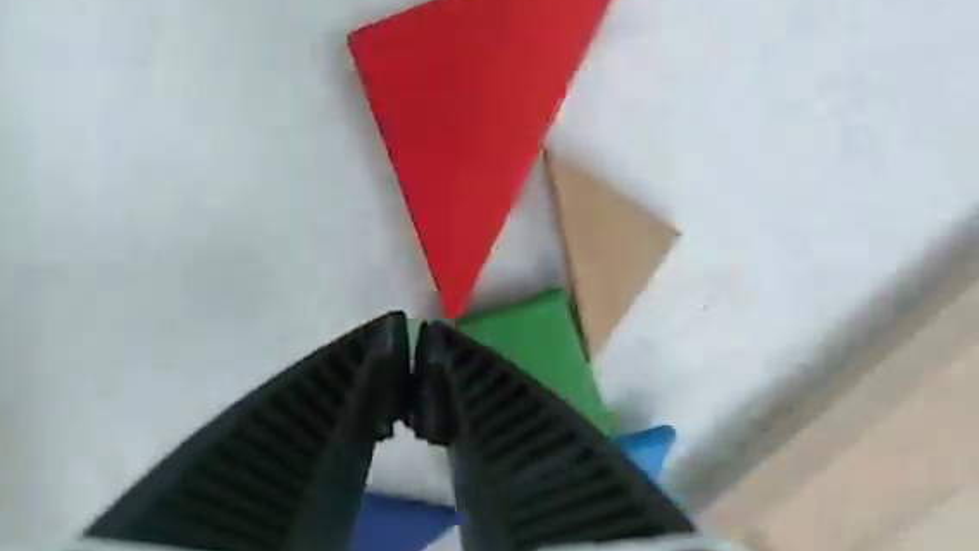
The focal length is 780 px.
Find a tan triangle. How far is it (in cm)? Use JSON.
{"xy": [609, 247], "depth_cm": 17.2}
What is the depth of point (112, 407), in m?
0.19
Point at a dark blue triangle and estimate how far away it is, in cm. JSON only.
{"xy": [385, 534], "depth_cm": 18.2}
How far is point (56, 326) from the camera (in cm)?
18.6
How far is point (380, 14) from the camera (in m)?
0.17
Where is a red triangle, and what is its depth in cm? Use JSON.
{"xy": [480, 97], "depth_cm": 16.8}
